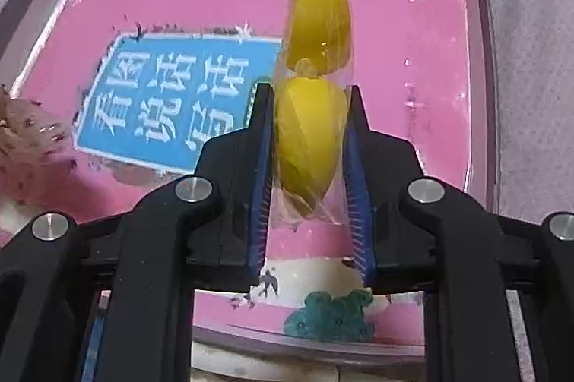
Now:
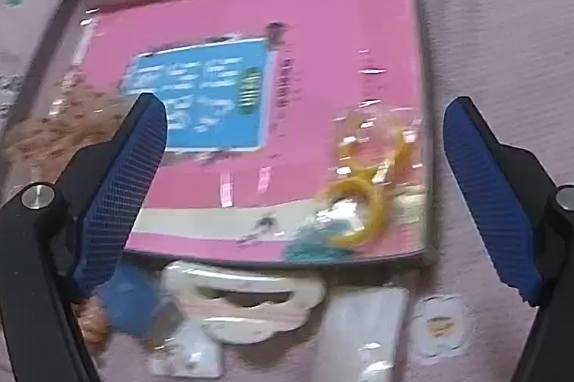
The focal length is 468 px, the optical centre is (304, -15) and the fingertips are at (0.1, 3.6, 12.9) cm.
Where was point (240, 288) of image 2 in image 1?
[232, 373]
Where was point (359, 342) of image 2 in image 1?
out of view
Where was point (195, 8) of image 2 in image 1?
out of view
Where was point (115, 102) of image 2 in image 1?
[88, 90]
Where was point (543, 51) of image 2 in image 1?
out of view
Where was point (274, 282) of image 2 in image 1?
[275, 370]
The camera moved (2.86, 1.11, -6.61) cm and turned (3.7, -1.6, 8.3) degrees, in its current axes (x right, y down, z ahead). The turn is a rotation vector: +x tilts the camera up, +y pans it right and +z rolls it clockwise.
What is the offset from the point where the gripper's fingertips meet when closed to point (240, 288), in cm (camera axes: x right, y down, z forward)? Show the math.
Match in image 1: (232, 373)
Lens distortion: too large to triangulate
Depth ≈ 18.4 cm
Right of the camera ≈ -3.0 cm
Down from the camera ≈ 14.2 cm
From the fingertips = (right, down, depth) - fingertips = (-3.0, 14.2, 18.4) - (0.1, 3.6, 12.9) = (-3.1, 10.6, 5.5) cm
Would the fingertips close on that exact spot? no
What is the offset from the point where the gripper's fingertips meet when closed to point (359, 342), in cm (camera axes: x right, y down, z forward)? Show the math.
Match in image 1: out of view, so can't triangulate
Depth ≈ 16.4 cm
Right of the camera ≈ 2.5 cm
Down from the camera ≈ 16.1 cm
From the fingertips = (right, down, depth) - fingertips = (2.5, 16.1, 16.4) - (0.1, 3.6, 12.9) = (2.4, 12.5, 3.5) cm
Would the fingertips close on that exact spot? no
